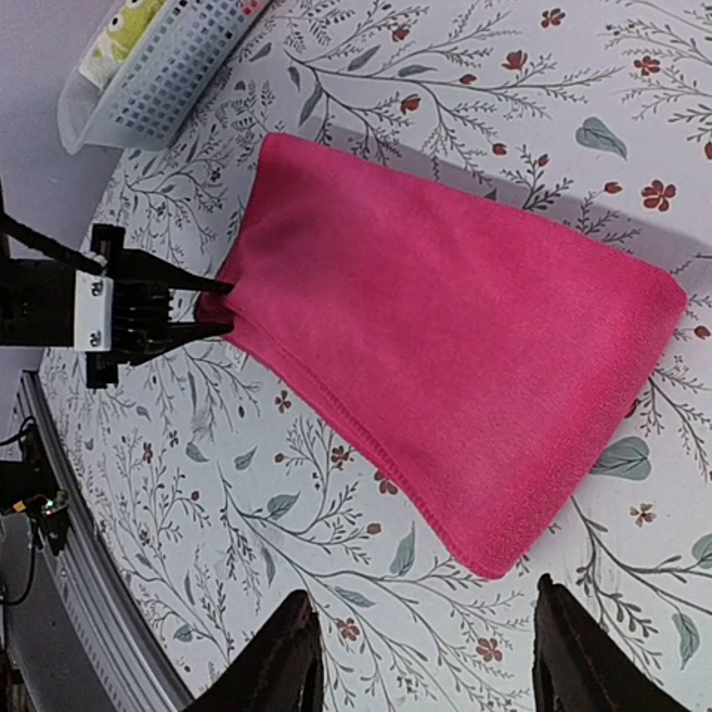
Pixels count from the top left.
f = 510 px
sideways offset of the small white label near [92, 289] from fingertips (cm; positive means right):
-16.3
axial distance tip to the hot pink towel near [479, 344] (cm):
15.2
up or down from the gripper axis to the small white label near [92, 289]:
up
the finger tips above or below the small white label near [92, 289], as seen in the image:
below
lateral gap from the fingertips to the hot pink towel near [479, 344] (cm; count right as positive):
+2.7
